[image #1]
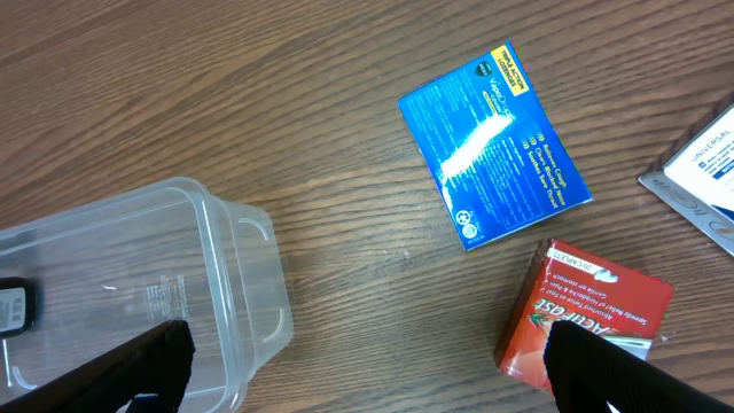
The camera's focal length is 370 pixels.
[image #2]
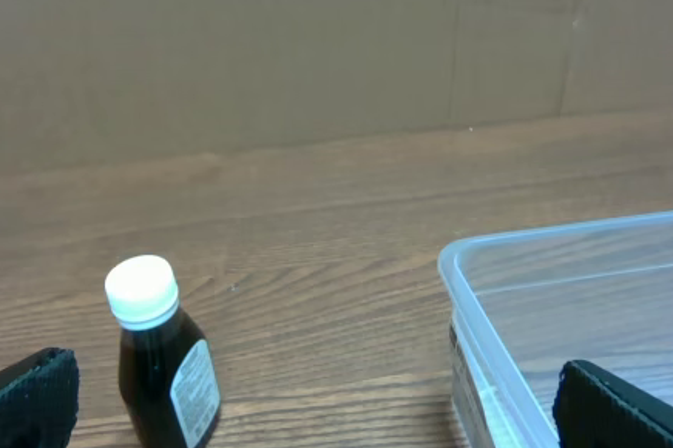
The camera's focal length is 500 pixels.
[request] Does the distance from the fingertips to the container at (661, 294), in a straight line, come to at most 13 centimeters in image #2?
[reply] no
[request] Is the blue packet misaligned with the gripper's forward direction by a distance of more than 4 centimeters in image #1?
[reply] yes
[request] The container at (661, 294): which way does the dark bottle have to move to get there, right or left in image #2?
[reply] right
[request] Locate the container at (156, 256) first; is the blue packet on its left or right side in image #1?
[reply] right
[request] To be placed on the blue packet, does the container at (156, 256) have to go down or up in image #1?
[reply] up
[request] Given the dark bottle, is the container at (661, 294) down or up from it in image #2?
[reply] up
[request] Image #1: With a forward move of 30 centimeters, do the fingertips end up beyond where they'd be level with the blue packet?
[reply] yes
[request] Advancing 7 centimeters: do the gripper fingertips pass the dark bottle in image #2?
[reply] no
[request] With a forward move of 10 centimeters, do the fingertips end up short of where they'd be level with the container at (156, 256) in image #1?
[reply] yes
